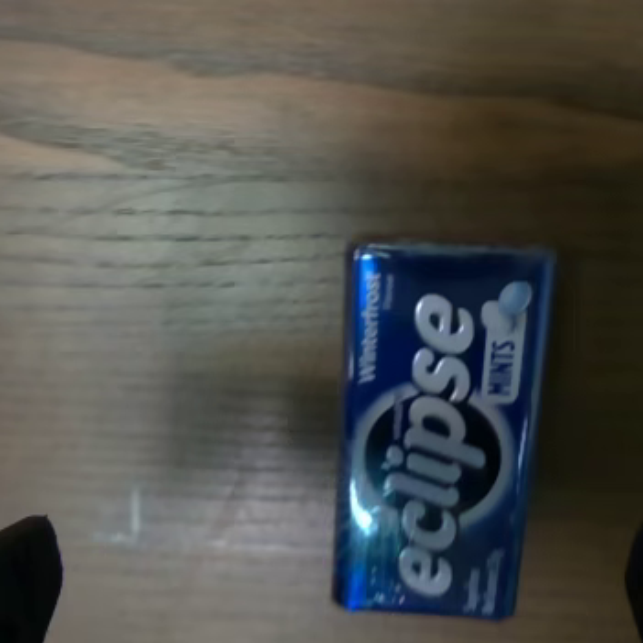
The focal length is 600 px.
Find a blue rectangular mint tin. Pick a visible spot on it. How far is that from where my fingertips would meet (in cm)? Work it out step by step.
Where the fingertips would meet: pixel (349, 520), depth ≈ 9.9 cm
Blue rectangular mint tin: pixel (447, 449), depth ≈ 11.9 cm
Ahead = object depth - fingertip depth = 11.9 - 9.9 = 2.0 cm
Right of the fingertips ≈ 2.0 cm
Down from the fingertips ≈ -0.8 cm
Straight-line distance = √(ahead² + right² + down²) = √(2.0² + 2.0² + (-0.8)²) = 2.9 cm
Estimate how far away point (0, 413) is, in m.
0.14
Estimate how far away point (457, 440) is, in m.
0.12
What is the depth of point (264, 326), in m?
0.14
